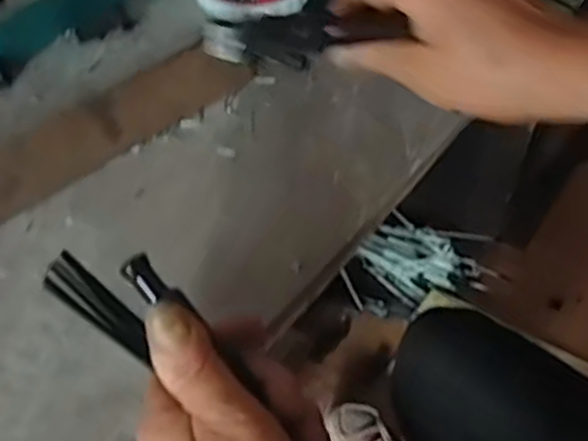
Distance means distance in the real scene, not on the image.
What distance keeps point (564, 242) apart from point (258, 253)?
3.043 feet

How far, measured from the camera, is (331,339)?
1.246m

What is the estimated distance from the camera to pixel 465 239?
1.174 m

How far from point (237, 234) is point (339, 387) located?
80.2cm

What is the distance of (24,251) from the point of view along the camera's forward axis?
418mm

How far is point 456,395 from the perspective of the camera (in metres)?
0.599

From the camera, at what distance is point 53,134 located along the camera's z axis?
1.436ft

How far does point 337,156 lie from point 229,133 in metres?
0.067

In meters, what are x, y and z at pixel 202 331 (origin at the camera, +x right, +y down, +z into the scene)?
(-0.038, 0.046, 0.318)

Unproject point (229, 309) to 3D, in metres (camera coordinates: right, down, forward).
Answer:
(-0.033, 0.045, 0.388)

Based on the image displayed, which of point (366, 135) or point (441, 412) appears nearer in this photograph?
point (366, 135)

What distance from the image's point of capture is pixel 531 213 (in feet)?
3.917

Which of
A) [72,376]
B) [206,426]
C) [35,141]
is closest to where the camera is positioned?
[206,426]

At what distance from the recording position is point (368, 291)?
123.3 centimetres

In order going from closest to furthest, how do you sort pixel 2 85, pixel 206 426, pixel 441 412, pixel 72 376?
pixel 206 426
pixel 72 376
pixel 2 85
pixel 441 412

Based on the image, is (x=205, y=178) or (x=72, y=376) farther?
(x=205, y=178)

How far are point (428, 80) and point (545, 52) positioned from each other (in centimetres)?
5.3

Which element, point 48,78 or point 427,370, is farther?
point 427,370

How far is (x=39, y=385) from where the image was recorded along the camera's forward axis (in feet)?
1.234

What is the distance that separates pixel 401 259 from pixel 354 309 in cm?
11.1

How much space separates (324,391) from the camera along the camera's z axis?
1.176 m

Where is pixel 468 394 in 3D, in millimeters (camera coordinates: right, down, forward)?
(134, 133, 589)

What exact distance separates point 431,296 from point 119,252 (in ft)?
2.869
